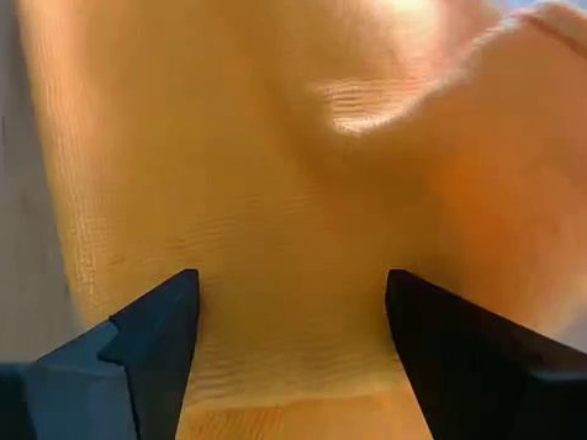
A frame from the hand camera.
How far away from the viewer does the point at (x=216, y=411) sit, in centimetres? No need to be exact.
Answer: 11 centimetres
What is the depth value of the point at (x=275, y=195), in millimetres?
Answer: 127 millimetres
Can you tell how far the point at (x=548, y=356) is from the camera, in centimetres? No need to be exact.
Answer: 7 centimetres
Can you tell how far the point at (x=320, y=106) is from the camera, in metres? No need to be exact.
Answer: 0.13 metres
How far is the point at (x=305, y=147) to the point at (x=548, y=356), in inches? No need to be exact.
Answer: 3 inches
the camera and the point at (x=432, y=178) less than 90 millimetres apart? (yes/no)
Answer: no
